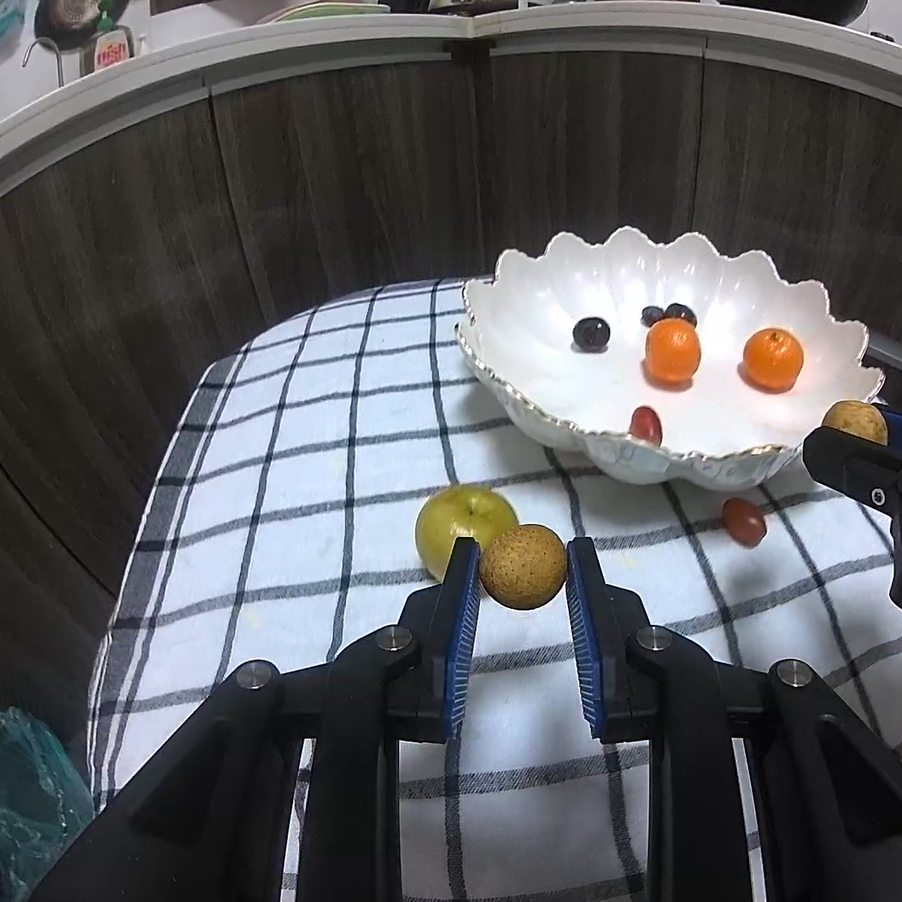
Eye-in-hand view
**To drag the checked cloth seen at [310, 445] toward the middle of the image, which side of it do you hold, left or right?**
right

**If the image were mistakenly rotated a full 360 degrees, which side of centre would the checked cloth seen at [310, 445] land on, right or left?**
left

